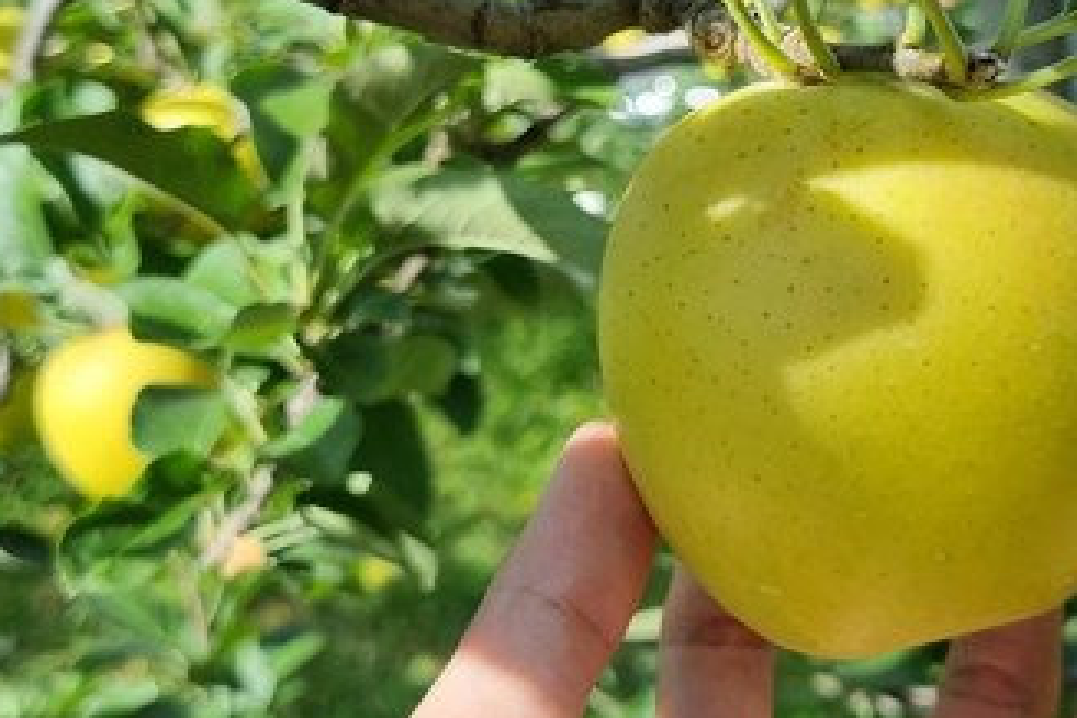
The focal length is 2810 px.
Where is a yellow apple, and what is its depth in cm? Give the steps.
Location: (884, 354)
Edge pixels: (838, 83), (930, 637)
Apparent size = √((930 - 838)² + (637 - 83)²) = 562 px
True size ≈ 8.7 cm
Depth = focal length × true size / apparent size = 2810 × 8.7 / 562 = 43.5 cm
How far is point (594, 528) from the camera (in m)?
0.539
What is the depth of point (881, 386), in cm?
42.8
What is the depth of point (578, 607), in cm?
54.5
